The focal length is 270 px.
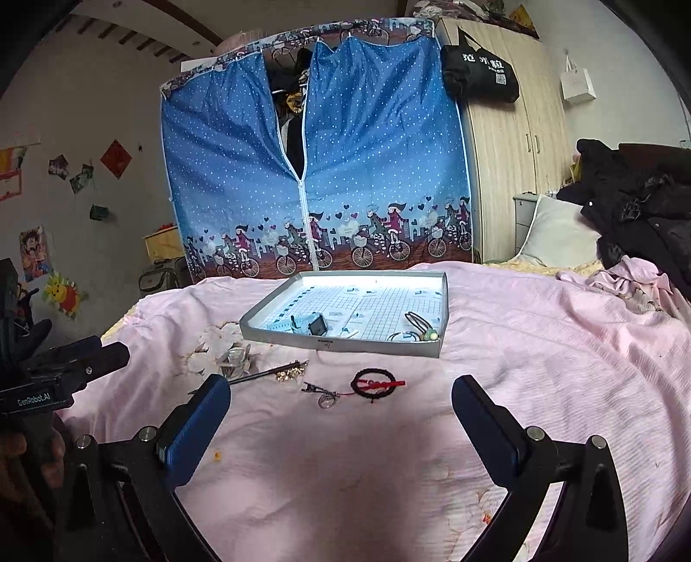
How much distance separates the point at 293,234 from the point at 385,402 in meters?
1.03

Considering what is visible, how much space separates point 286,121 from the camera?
104.0cm

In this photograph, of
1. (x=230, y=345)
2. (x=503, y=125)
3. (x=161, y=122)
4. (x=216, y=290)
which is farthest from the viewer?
(x=161, y=122)

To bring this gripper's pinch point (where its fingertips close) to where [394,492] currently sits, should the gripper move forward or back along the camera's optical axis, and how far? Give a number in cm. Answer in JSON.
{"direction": "forward", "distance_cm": 4.2}

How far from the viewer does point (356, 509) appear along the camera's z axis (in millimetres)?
161

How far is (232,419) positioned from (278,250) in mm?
1043

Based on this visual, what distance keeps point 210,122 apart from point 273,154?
1.428 ft

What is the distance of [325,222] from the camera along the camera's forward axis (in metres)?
1.14

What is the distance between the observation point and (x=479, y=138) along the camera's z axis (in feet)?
3.20

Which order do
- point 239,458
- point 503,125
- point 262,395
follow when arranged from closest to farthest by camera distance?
point 239,458 < point 262,395 < point 503,125

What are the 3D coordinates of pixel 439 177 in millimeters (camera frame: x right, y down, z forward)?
(431, -546, 1026)

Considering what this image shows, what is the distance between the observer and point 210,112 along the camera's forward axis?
0.97 m

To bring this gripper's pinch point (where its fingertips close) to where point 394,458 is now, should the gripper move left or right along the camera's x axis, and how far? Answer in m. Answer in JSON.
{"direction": "right", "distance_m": 0.046}

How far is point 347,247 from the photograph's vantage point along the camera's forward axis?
1182mm

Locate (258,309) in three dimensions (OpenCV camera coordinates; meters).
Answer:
(-0.165, 0.017, 0.517)

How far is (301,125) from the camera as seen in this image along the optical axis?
1003mm

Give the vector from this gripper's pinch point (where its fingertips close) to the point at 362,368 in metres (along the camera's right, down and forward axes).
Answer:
(0.028, 0.052, 0.214)

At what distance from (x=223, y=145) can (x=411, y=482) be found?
1.42 meters

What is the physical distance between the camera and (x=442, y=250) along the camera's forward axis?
117.6cm

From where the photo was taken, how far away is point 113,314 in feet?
5.64

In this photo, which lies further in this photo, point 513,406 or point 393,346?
point 393,346

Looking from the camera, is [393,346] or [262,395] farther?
[393,346]

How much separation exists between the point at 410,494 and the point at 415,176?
1136 mm

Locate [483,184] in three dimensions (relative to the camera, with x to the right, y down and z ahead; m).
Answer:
(0.690, -0.567, 1.071)

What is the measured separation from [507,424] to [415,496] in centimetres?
15.1

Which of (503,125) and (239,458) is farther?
(503,125)

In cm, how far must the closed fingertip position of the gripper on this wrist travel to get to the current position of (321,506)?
13.5
